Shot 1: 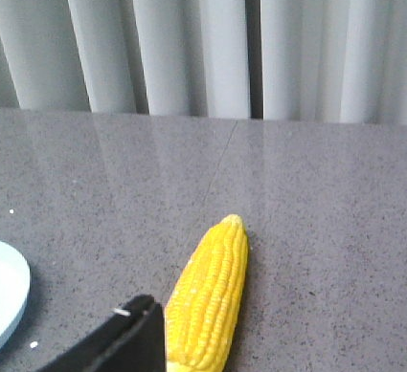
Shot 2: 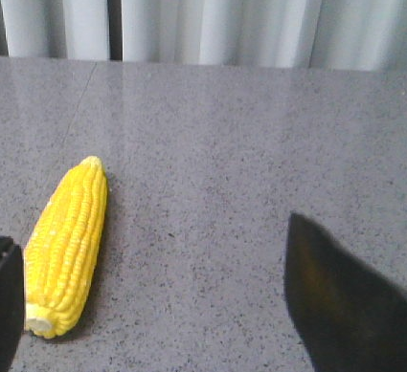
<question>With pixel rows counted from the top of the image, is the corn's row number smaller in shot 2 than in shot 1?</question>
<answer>yes</answer>
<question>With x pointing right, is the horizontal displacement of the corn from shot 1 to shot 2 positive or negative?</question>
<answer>negative</answer>
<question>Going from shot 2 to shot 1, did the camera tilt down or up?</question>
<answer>up</answer>
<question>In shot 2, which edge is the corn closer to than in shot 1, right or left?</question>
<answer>left</answer>
